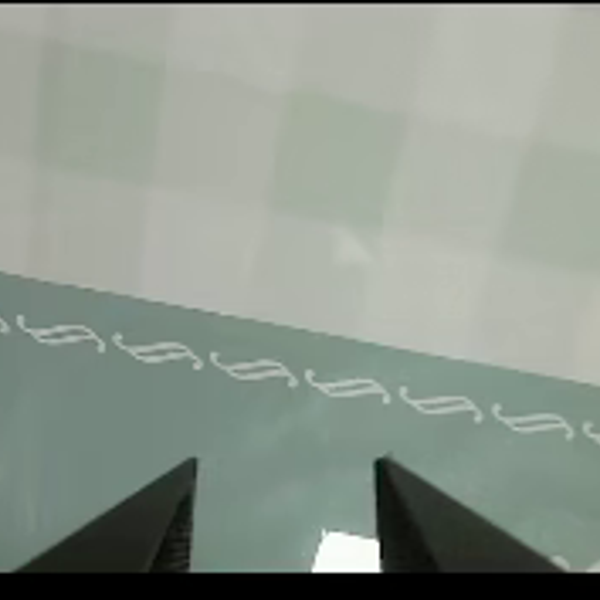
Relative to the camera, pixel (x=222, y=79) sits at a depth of 26.0 centimeters.
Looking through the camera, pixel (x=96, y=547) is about 13.6 centimeters away.
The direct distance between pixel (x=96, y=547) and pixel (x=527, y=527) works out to 23.5 centimeters.
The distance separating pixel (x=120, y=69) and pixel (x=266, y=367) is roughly 11.9 centimeters.
